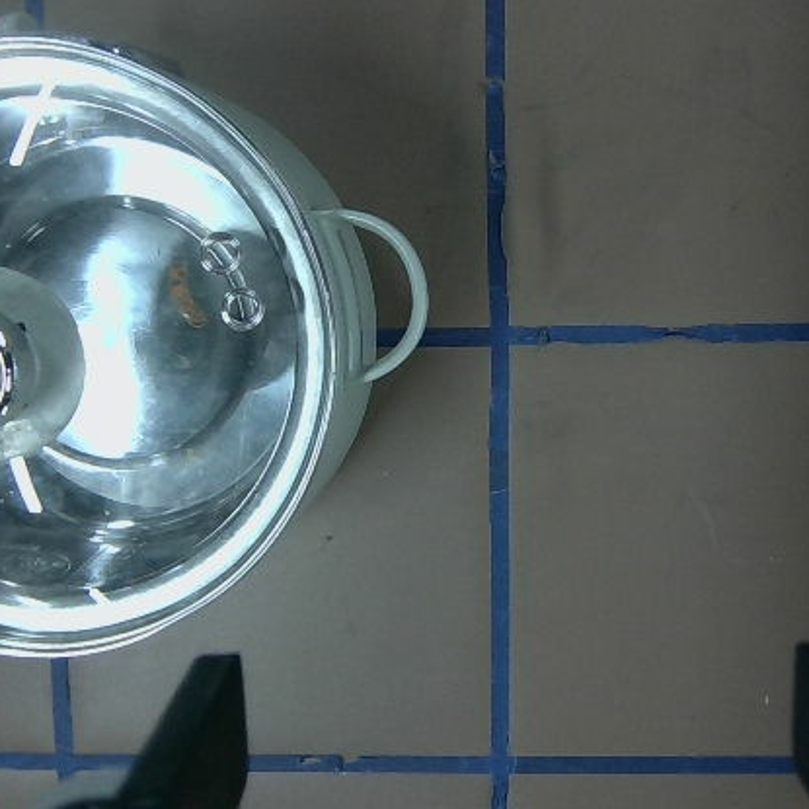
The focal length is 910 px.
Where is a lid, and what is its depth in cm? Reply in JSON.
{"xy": [73, 342], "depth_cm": 32.3}
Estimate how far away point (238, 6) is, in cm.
47.0
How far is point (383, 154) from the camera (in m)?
0.47
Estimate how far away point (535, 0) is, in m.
0.46
